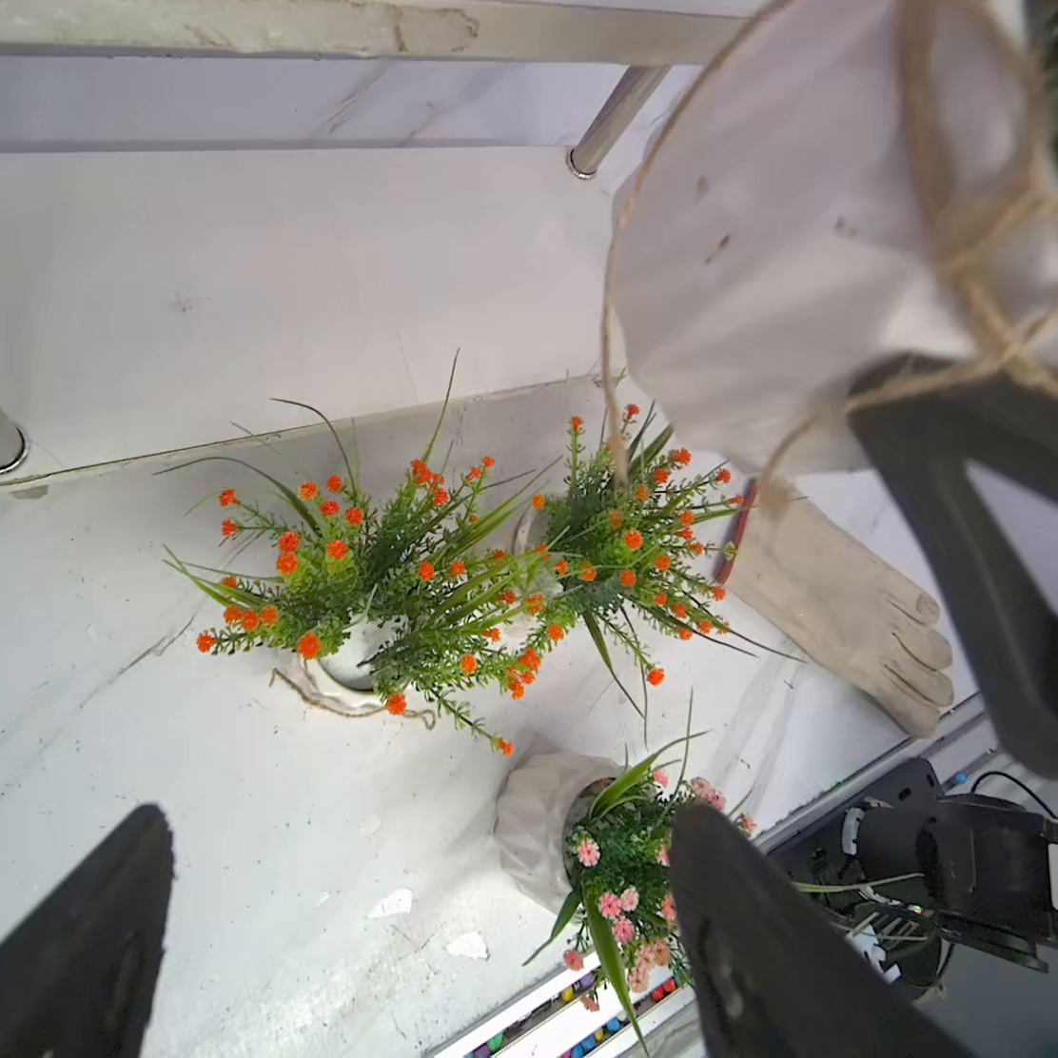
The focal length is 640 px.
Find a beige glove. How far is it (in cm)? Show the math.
Pixel: (813, 579)
Edge pixels: (747, 528), (953, 693)
Apparent size = √((953 − 747)² + (693 − 528)²) = 264 px
Real size ≈ 24.2 cm
Depth = focal length × real size ÷ apparent size = 640 × 24.2 ÷ 264 = 58.7 cm
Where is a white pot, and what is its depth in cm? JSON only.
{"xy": [547, 782], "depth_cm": 40.5}
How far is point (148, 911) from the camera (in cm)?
8.3
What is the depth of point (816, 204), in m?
0.101
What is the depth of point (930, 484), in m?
0.104
